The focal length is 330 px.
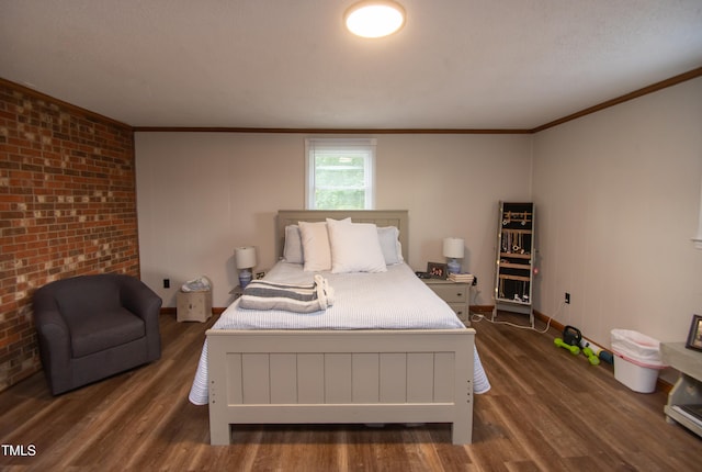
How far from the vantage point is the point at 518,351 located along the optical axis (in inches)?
118

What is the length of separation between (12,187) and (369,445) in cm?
304

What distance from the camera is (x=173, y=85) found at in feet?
7.99

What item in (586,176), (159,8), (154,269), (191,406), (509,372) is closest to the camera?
(159,8)

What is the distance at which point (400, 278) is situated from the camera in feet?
9.04

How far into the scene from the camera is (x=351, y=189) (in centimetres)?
398

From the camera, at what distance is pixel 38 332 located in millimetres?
2230

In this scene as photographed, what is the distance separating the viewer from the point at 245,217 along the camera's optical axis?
393 centimetres

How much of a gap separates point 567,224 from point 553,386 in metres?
1.71

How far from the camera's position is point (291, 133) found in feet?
12.7

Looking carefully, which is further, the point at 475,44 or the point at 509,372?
the point at 509,372

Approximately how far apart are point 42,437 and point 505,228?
14.0 feet

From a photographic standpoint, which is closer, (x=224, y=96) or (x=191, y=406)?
(x=191, y=406)

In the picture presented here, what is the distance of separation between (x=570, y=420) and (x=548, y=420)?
134mm

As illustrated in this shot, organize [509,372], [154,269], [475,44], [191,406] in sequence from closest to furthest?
[475,44], [191,406], [509,372], [154,269]

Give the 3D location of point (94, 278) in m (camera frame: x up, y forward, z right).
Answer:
(-0.37, 2.87, -2.22)

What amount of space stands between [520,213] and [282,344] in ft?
10.4

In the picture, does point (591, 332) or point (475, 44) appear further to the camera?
point (591, 332)

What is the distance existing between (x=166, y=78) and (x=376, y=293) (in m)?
2.09

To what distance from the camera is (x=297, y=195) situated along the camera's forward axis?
3.92 metres

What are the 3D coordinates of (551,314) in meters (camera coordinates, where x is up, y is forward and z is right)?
(-0.86, 3.64, 2.20)

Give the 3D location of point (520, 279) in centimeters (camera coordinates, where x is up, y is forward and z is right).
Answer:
(-49, 374, 191)

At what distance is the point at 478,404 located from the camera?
2.24 meters
